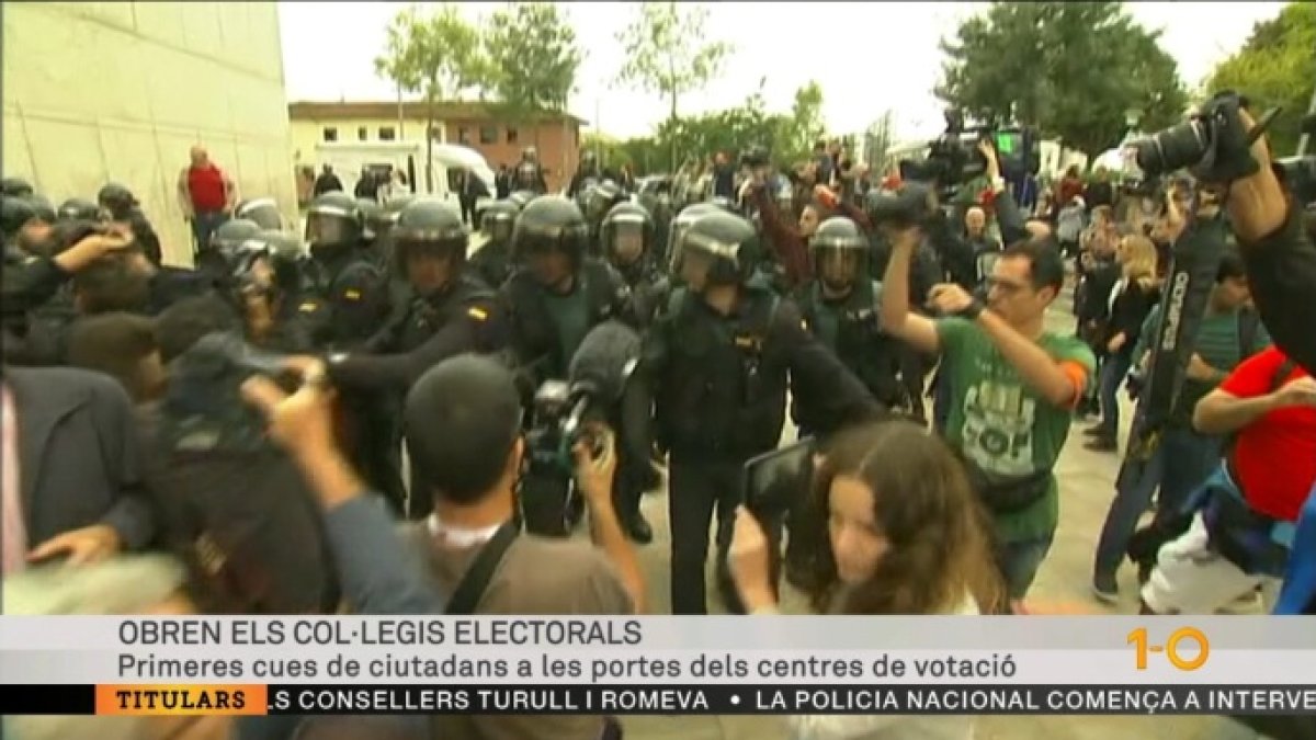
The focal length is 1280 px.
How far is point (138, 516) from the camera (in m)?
2.071
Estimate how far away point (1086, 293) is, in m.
2.672
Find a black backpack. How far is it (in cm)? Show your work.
Pixel: (235, 498)
Endpoints: (173, 361), (287, 611)
Size in the image = sqrt((287 - 173)^2 + (611 - 361)^2) = 275 px
Physical size ≈ 44.9 cm
Depth = focal length * physical size / size in the image = 1280 * 44.9 / 275 = 209.0 cm
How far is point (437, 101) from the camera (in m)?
2.326
